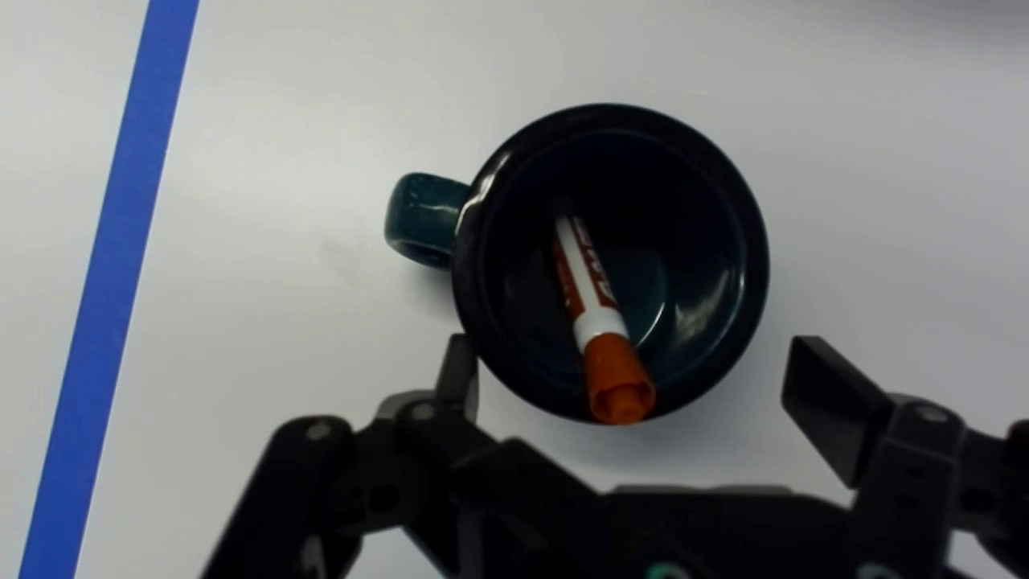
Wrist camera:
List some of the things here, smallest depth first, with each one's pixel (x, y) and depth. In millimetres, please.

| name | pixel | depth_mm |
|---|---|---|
| orange dry-erase marker | [620, 391] | 168 |
| dark teal mug | [678, 232] | 236 |

